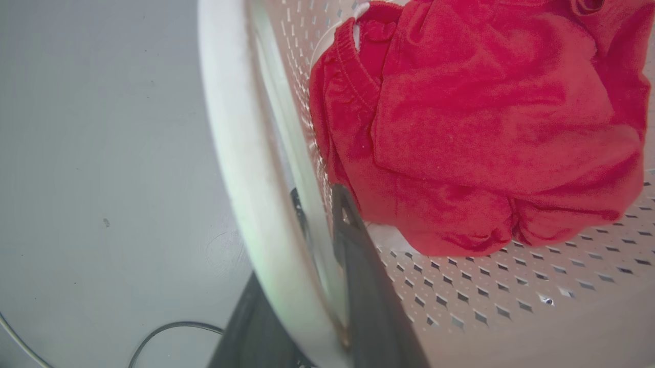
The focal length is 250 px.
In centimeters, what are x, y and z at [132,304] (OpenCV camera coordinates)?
(-25.3, 16.9, 31.6)

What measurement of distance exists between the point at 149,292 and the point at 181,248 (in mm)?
75

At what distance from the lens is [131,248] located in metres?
0.314

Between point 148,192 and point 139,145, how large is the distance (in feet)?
0.196

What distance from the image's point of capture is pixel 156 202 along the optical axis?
31.0cm

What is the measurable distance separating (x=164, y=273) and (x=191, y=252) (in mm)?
47

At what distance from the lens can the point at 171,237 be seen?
31.1 centimetres

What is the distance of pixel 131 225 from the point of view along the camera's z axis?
313 millimetres

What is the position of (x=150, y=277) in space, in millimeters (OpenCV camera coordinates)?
(-224, 132, 314)

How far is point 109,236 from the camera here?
314 millimetres

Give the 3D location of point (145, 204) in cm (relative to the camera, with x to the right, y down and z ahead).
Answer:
(-22.7, 3.7, 31.1)

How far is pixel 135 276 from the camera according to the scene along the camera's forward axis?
0.315 meters

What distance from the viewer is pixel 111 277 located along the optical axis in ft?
1.037

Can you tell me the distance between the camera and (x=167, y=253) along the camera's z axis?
31.2cm

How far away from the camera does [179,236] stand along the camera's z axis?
1.020ft
